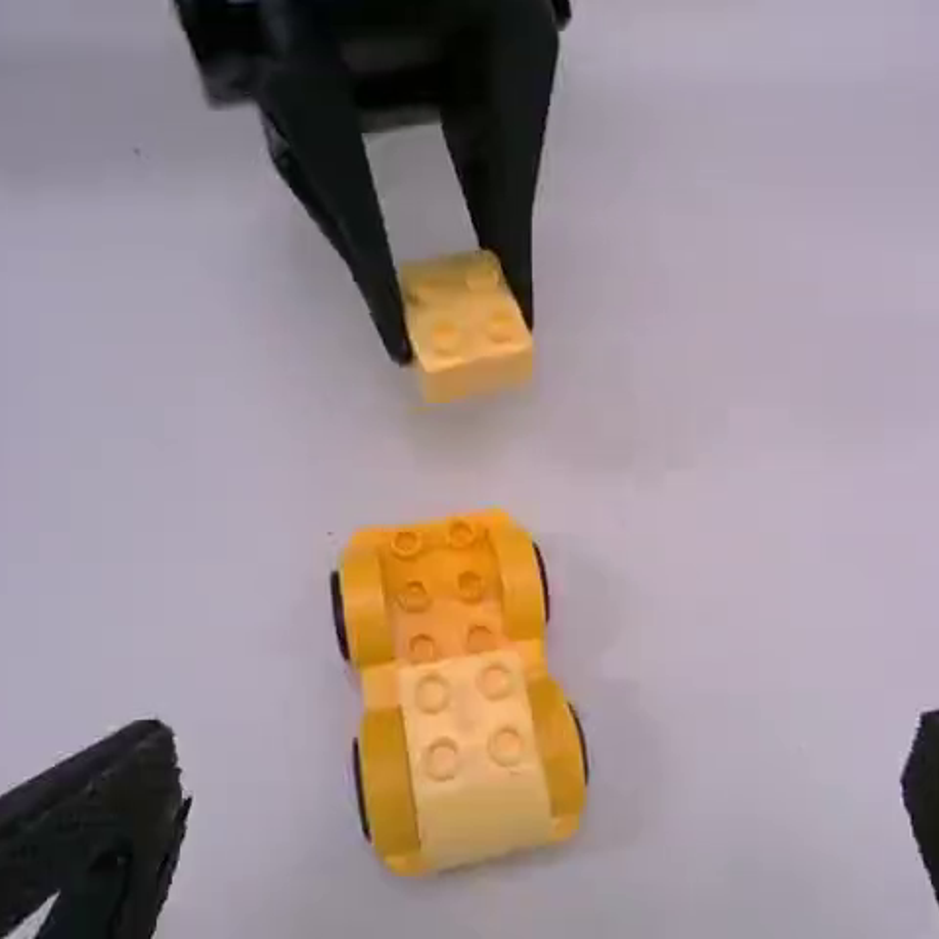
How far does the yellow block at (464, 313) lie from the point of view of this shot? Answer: 21.2 cm
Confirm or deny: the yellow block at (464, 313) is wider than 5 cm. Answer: No
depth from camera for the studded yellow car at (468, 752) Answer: 18.6 cm
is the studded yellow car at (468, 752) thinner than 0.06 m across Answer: Yes
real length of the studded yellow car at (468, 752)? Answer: 9.2 cm
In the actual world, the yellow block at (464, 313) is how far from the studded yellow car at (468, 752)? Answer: 11.5 cm
